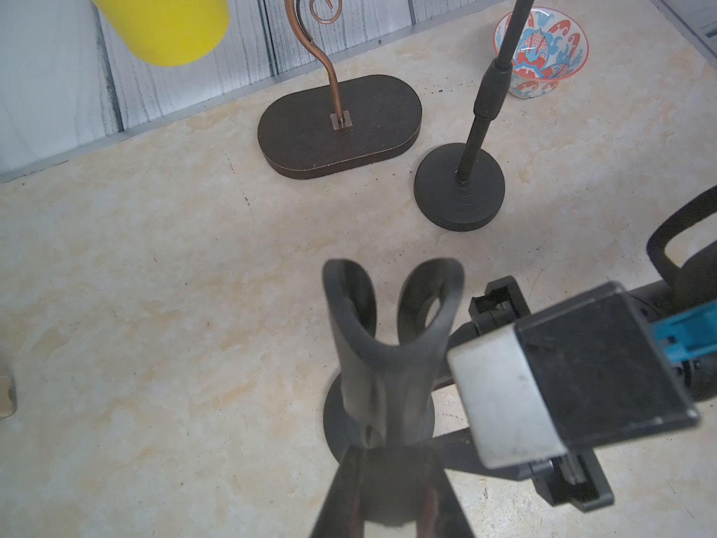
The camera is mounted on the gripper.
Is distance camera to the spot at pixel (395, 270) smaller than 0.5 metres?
Yes
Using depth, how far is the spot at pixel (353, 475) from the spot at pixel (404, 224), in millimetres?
324 millimetres
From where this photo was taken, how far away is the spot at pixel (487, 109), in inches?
10.6 inches
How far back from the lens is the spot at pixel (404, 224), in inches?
14.8 inches
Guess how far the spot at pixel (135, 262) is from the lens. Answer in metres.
0.387 metres
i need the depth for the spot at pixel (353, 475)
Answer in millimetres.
74 millimetres
